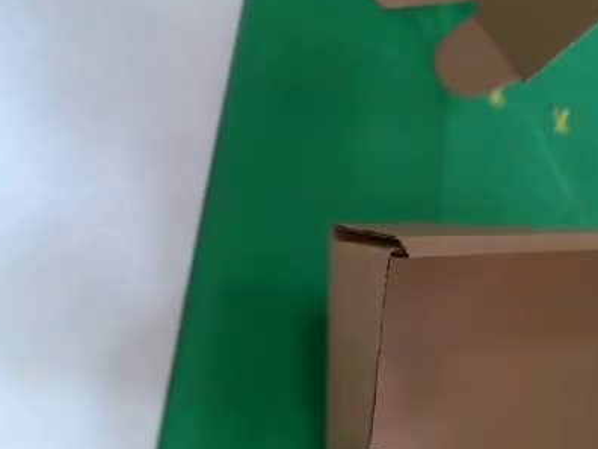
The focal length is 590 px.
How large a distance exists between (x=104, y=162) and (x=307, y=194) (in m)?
0.084

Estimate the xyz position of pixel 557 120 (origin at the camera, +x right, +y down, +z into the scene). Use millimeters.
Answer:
(150, -60, 337)

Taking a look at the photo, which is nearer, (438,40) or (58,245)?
(58,245)

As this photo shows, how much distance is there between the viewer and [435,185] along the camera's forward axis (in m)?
0.292

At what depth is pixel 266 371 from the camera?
23.9cm

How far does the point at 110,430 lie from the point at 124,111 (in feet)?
0.396

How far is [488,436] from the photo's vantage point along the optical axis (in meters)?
0.245

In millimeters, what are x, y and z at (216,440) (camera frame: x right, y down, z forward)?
(-32, 83, 226)

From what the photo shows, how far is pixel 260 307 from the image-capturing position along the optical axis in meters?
0.244

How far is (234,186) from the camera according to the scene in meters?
0.251

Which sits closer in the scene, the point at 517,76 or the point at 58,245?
the point at 58,245

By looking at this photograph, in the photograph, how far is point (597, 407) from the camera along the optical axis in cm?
25.2

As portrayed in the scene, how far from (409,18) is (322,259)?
138mm

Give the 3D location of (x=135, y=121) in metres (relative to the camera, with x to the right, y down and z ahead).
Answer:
(-0.064, -0.040, 0.240)

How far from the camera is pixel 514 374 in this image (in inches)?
9.68

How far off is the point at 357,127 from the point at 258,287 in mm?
91

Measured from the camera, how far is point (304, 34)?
279 millimetres

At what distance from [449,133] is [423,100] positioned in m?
0.021

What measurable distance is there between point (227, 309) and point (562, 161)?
0.703 ft

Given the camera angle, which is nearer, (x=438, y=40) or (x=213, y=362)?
(x=213, y=362)

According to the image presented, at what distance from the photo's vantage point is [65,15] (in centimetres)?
23.7
